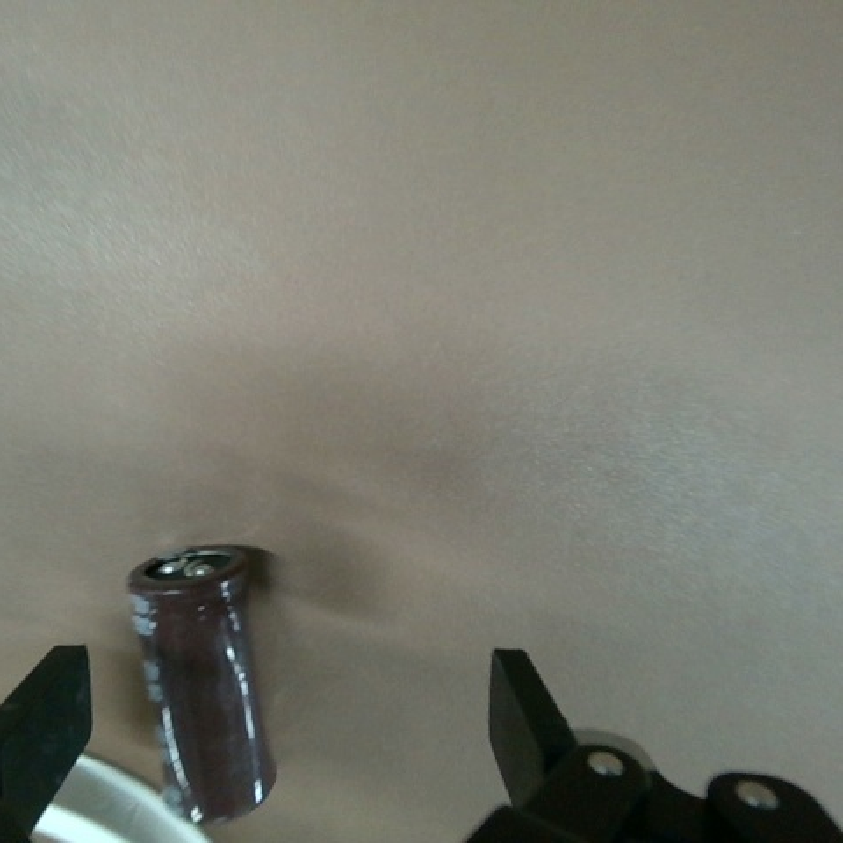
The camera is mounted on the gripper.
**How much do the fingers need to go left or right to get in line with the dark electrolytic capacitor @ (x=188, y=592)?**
left 2.3 centimetres

